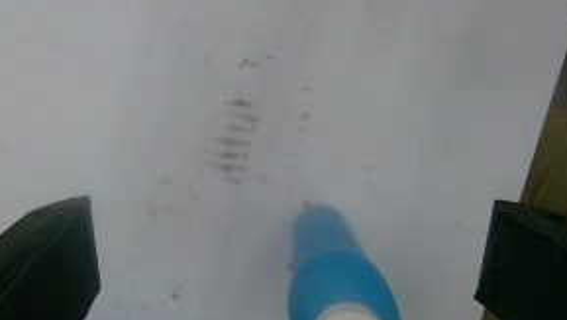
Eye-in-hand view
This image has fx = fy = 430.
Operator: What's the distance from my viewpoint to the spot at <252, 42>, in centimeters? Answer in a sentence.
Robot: Seen from the camera, the spot at <252, 42> lies at a depth of 36.3 cm.
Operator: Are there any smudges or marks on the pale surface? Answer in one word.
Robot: Yes
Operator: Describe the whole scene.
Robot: A pale, whitish surface fills most of the view, with brownish smudges on it, some in a ladder-like pattern. A blue object with a narrower end and a white part comes up from the bottom edge, between two dark gripper fingers. A brown strip shows along the right side.
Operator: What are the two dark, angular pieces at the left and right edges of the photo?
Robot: They are the fingers of the gripper.
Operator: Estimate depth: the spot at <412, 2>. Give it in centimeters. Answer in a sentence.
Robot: In camera coordinates, the spot at <412, 2> has a depth of 35.8 cm.
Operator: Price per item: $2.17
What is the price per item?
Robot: The price per item is $2.17.
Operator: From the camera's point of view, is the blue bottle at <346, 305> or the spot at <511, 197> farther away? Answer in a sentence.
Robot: Measured from the camera, the farther of the spot at <511, 197> and the blue bottle at <346, 305> is the spot at <511, 197>.
